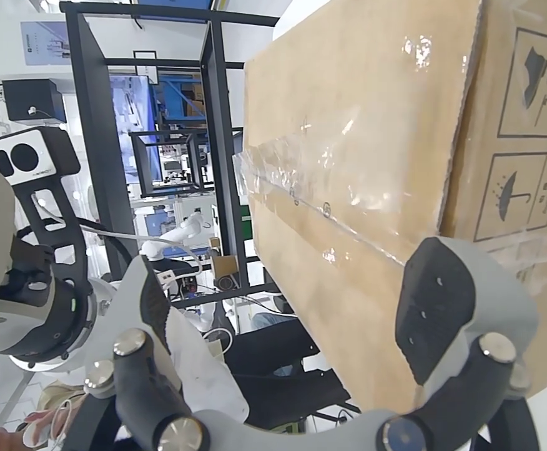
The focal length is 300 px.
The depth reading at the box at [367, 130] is 13 cm.
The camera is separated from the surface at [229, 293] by 86 cm.
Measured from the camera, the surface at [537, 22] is 8 cm away.
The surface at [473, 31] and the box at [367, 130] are 6 cm apart.
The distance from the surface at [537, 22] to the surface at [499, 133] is 4 cm.
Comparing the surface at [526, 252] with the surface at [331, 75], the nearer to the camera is the surface at [526, 252].
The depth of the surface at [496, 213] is 10 cm.
